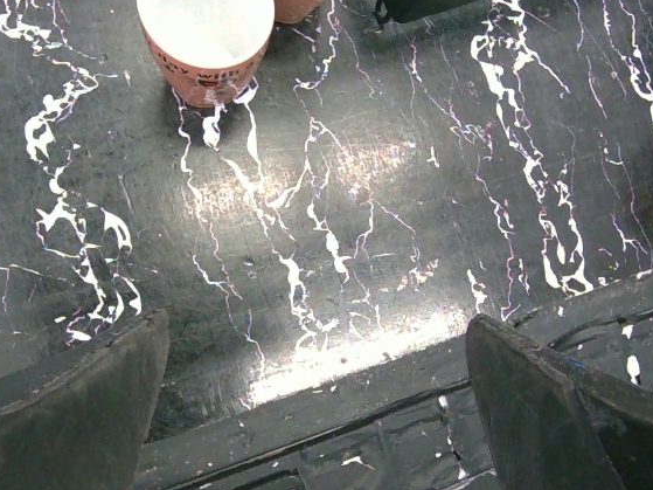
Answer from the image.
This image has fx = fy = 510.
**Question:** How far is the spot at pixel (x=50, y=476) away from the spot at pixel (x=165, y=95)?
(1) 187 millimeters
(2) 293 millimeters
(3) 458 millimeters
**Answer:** (2) 293 millimeters

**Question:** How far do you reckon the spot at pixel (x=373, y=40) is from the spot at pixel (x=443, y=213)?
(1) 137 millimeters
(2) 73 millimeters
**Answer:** (1) 137 millimeters

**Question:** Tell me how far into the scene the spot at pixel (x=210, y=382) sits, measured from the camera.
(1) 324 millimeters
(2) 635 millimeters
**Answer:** (1) 324 millimeters

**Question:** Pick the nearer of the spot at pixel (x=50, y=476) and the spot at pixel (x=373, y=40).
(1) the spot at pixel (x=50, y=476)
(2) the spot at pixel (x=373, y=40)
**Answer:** (1) the spot at pixel (x=50, y=476)

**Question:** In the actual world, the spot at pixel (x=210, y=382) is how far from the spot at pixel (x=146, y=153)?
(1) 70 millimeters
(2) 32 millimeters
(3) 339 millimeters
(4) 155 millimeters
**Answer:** (4) 155 millimeters

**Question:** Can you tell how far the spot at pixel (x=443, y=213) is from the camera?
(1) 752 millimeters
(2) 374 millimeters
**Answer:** (2) 374 millimeters

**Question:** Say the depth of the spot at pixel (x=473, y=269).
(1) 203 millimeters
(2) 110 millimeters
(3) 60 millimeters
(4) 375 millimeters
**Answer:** (4) 375 millimeters

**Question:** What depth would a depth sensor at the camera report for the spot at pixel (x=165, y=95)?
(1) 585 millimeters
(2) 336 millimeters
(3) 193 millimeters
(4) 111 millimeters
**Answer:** (2) 336 millimeters

